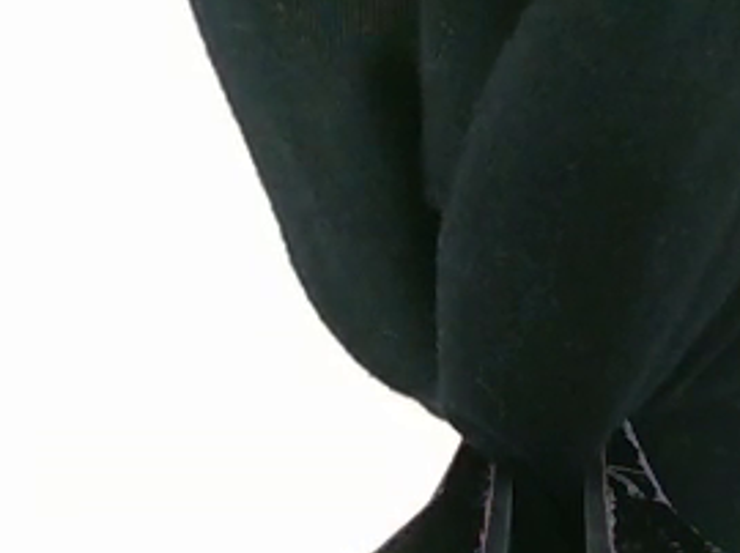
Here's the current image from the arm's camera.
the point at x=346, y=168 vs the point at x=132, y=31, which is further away point at x=132, y=31
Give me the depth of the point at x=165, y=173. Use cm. 38.7
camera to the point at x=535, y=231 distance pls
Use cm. 10.7
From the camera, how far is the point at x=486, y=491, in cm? 11.0
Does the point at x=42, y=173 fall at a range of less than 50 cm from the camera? Yep
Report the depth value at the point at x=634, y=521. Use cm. 9.9
